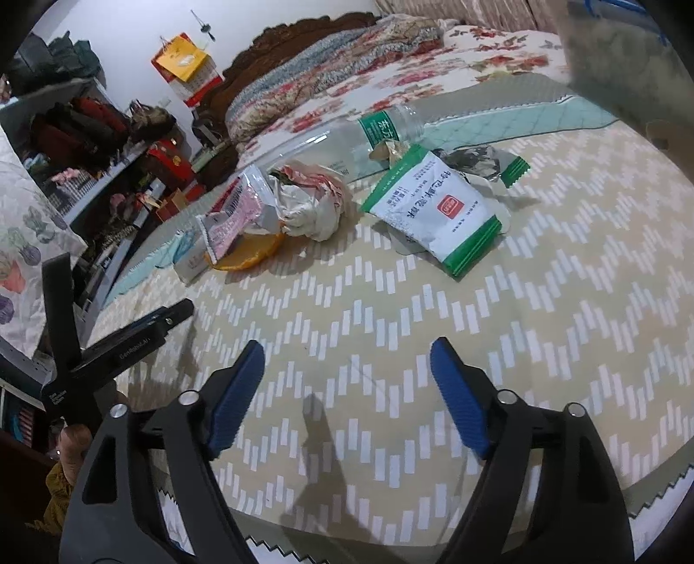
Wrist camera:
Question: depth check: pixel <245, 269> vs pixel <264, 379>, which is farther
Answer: pixel <245, 269>

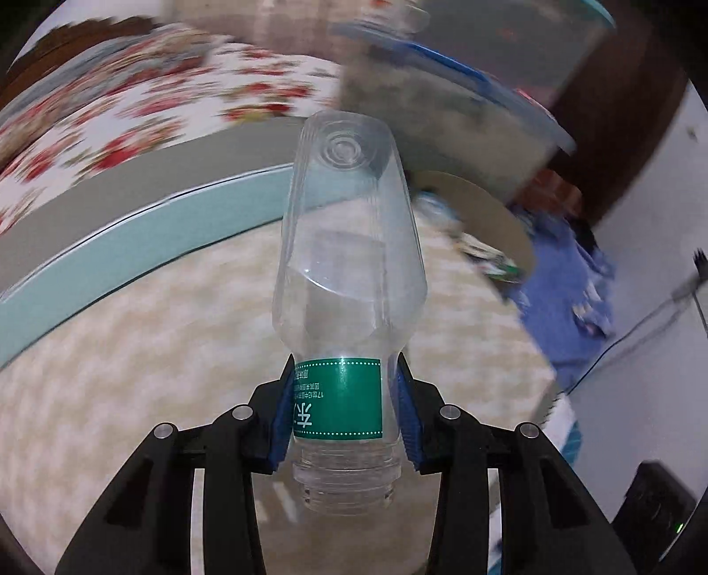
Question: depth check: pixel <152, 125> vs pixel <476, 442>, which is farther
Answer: pixel <152, 125>

